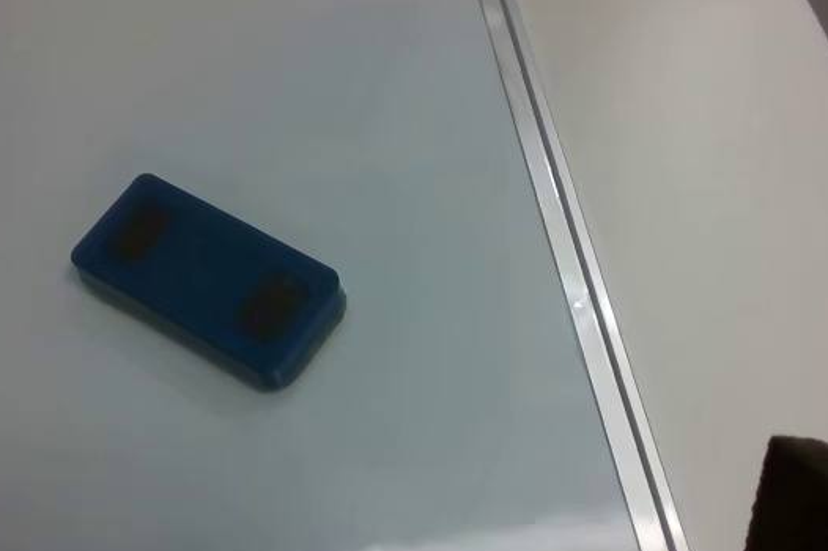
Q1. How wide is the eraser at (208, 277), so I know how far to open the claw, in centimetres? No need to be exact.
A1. 6

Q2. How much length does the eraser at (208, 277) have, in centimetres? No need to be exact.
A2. 11

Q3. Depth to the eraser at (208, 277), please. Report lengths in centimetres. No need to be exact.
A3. 39

